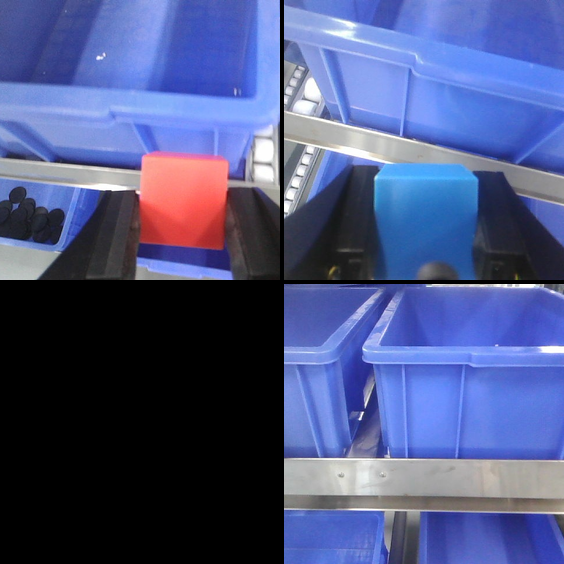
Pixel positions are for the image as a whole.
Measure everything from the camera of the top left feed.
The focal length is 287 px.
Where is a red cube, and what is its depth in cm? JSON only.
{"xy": [183, 199], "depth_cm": 11.0}
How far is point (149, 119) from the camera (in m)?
0.21
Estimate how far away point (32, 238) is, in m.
0.84
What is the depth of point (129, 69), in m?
0.43
